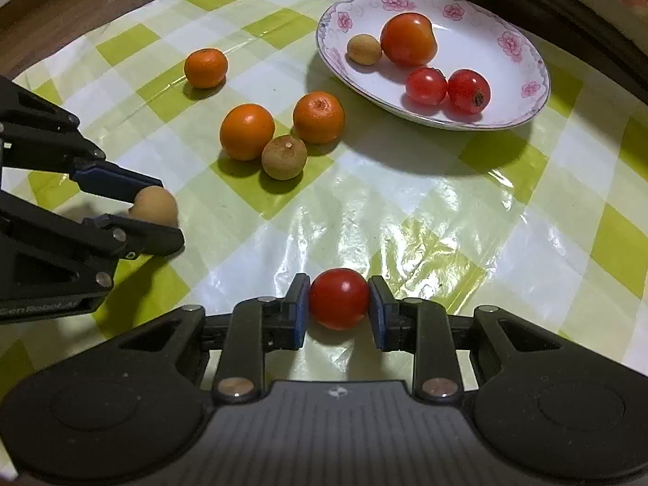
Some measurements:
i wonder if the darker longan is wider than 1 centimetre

Yep

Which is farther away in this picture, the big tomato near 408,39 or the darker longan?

big tomato

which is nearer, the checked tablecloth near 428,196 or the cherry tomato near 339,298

cherry tomato

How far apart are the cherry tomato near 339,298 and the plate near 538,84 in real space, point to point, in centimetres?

21.4

